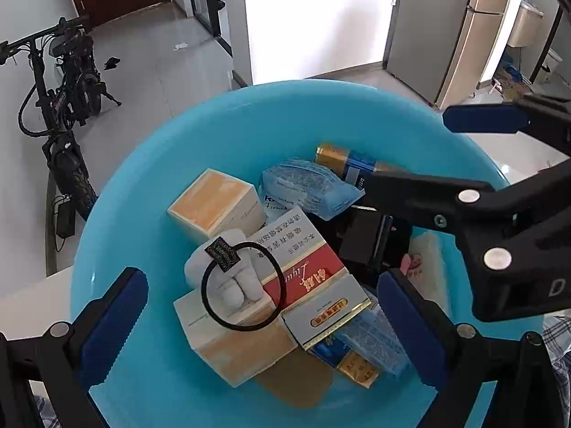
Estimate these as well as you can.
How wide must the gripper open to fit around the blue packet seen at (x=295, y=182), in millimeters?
About 37 mm across.
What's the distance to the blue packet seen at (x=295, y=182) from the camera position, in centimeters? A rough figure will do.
Its depth is about 22 cm.
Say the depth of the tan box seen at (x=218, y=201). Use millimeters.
Estimated at 201 mm.
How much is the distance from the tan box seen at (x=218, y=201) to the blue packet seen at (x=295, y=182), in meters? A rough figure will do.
Close to 0.06 m.
